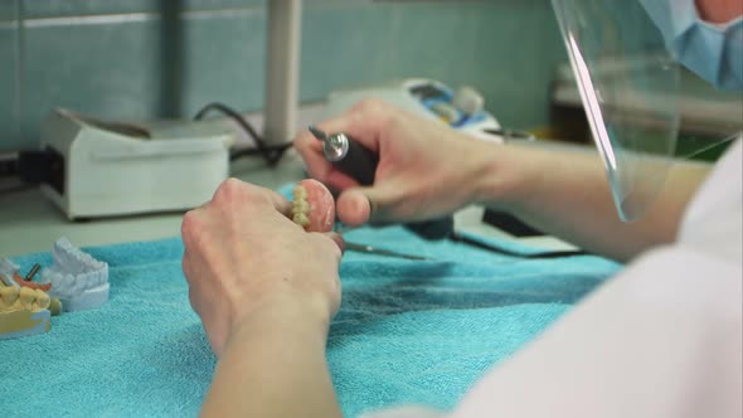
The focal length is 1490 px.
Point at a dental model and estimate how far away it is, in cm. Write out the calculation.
Position in the image: (77, 277)
Endpoints: (54, 243), (97, 306)
Size in pixels = sqrt((97 - 54)^2 + (306 - 243)^2) = 76 px
Actual size: about 5.2 cm
Distance = focal length * actual size / size in pixels = 1490 * 5.2 / 76 = 101.9 cm
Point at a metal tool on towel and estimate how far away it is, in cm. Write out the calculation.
Position in the image: (382, 252)
Endpoints: (345, 244), (431, 259)
Size in pixels = sqrt((431 - 345)^2 + (259 - 244)^2) = 87 px
Actual size: about 6.9 cm
Distance = focal length * actual size / size in pixels = 1490 * 6.9 / 87 = 118.2 cm
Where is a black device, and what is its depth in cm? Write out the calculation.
Position in the image: (365, 176)
Endpoints: (310, 126), (448, 237)
Size in pixels = sqrt((448 - 310)^2 + (237 - 126)^2) = 177 px
Actual size: about 13.1 cm
Distance = focal length * actual size / size in pixels = 1490 * 13.1 / 177 = 110.3 cm
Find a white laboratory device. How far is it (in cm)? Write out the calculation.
Position in the image: (132, 165)
Endpoints: (49, 168), (228, 163)
Size in pixels = sqrt((228 - 49)^2 + (168 - 163)^2) = 179 px
Actual size: about 14.5 cm
Distance = focal length * actual size / size in pixels = 1490 * 14.5 / 179 = 120.7 cm
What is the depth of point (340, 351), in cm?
96.7
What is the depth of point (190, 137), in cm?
123.9
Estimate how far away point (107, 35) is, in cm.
132.7
